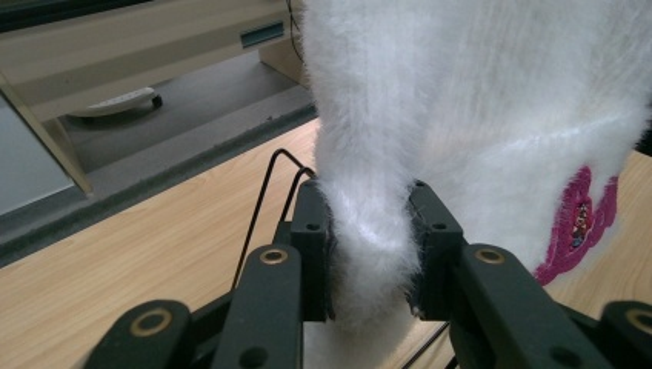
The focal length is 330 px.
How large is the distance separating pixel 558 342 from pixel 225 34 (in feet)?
4.965

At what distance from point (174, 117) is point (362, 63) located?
5.857 feet

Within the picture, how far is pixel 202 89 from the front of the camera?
185.4 centimetres

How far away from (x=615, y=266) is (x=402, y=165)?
0.395 meters

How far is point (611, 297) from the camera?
32.5cm

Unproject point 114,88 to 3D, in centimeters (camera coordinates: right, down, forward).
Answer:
(-75.7, -34.4, 118.3)

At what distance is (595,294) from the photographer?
0.327 m

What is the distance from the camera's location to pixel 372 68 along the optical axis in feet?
0.264

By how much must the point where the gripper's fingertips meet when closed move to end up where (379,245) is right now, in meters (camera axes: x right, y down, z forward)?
(0.004, 0.008, -0.030)

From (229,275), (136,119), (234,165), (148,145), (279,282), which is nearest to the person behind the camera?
(279,282)

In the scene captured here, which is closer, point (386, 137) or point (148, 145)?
point (386, 137)

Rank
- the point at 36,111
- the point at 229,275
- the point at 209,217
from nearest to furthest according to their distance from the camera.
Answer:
the point at 229,275, the point at 209,217, the point at 36,111

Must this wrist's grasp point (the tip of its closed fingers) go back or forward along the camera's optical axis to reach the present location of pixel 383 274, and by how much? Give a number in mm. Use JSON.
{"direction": "back", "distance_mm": 29}

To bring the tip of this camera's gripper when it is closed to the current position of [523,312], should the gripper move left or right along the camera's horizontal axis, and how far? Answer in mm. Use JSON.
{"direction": "right", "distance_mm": 22}

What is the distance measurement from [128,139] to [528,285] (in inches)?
70.44

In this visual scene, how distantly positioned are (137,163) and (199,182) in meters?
1.153

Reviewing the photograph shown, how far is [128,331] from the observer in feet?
0.175

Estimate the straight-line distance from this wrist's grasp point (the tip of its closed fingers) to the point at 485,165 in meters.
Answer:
0.057

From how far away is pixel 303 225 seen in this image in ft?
0.260

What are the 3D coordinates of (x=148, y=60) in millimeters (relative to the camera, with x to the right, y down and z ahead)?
(-650, -453, 1210)

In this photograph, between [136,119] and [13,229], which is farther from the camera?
[136,119]

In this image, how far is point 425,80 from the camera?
0.276 feet

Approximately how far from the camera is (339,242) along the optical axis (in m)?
0.087

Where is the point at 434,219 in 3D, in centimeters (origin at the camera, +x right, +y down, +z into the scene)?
(2.6, 0.8, 8.1)

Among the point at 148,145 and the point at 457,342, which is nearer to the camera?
the point at 457,342

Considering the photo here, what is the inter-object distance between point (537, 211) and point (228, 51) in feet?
4.775

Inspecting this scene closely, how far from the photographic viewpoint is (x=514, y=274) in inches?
2.47
